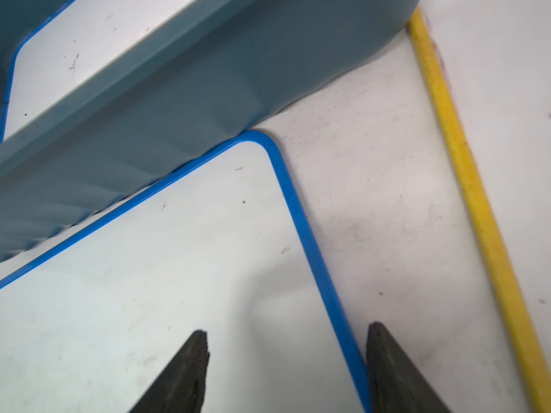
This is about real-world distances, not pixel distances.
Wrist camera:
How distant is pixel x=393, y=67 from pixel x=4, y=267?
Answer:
28.3 centimetres
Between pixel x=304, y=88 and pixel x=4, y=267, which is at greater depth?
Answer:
pixel x=4, y=267
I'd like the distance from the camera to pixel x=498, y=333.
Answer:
8.5 centimetres
